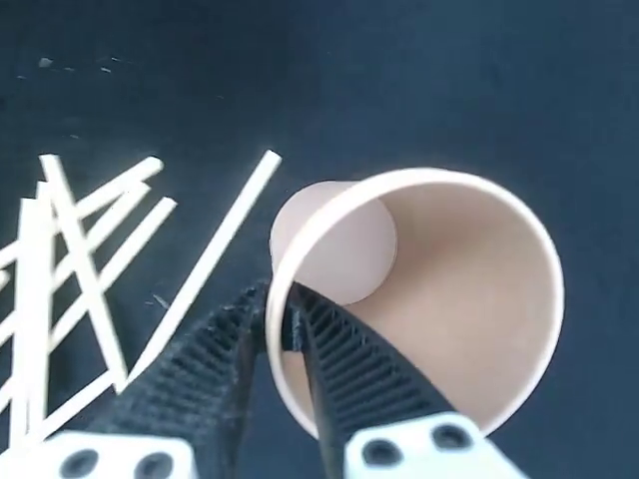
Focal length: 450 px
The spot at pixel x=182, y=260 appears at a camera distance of 20.0 centimeters.
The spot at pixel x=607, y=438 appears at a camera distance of 25.5 centimeters.
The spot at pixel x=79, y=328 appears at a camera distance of 19.4 centimeters.
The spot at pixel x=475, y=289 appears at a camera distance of 15.5 centimeters.
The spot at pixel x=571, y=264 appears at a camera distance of 23.5 centimeters.
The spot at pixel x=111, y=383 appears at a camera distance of 19.2 centimeters.
